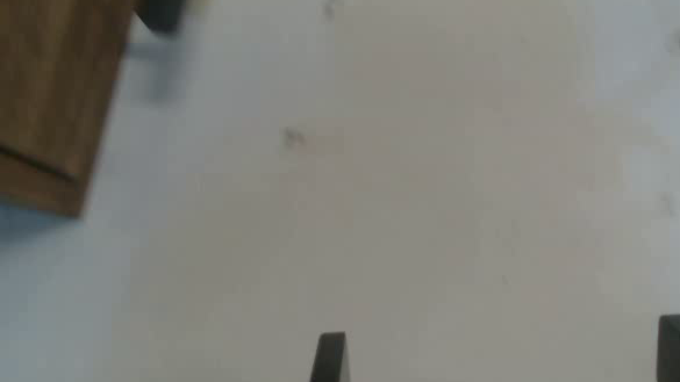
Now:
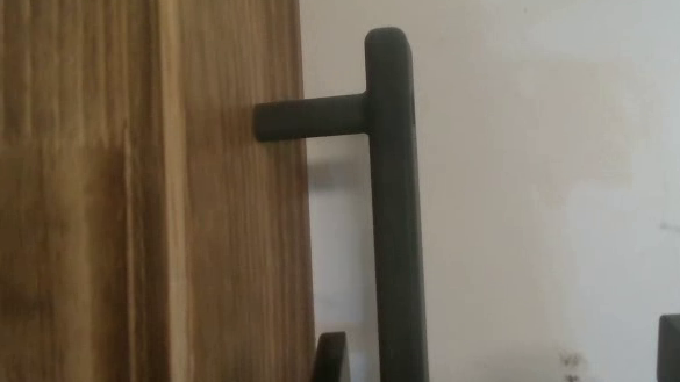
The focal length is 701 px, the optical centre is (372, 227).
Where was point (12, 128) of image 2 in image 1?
out of view
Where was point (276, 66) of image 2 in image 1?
out of view
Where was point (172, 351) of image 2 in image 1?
out of view
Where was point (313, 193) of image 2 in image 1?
out of view
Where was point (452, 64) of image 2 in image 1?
out of view
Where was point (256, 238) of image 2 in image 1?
out of view
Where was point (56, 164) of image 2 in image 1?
out of view
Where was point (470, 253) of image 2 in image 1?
out of view
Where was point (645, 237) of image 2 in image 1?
out of view
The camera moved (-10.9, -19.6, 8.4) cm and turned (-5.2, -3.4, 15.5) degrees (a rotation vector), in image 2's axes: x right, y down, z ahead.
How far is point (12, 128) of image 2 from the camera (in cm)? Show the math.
Match in image 1: out of view, so can't triangulate
Estimated depth ≈ 18.3 cm
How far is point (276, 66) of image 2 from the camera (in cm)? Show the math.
Match in image 1: out of view, so can't triangulate
Estimated depth ≈ 27.0 cm
